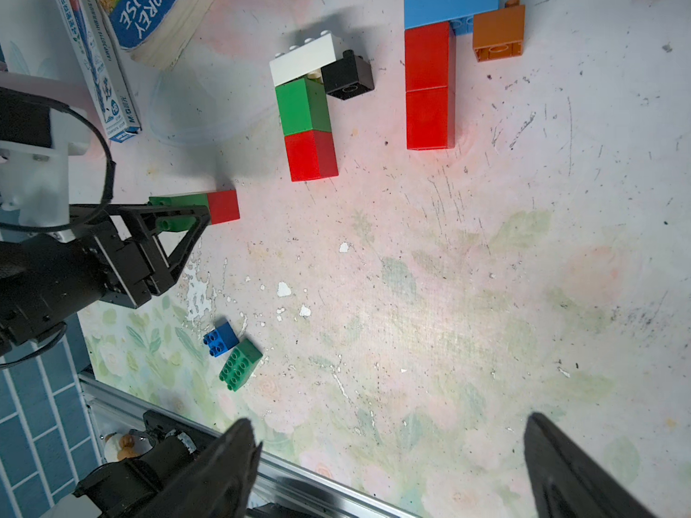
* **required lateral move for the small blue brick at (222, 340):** left
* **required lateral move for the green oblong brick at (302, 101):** left
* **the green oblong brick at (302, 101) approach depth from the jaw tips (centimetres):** 23.2
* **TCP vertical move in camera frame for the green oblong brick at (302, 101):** up
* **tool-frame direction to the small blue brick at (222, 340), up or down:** down
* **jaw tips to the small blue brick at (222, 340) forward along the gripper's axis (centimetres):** 24.9
